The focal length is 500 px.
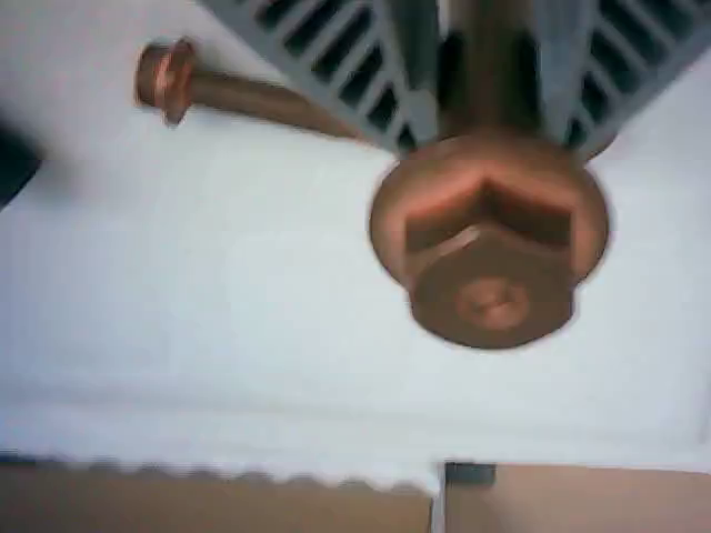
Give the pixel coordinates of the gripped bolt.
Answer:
(489, 239)

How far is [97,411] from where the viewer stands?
0.721ft
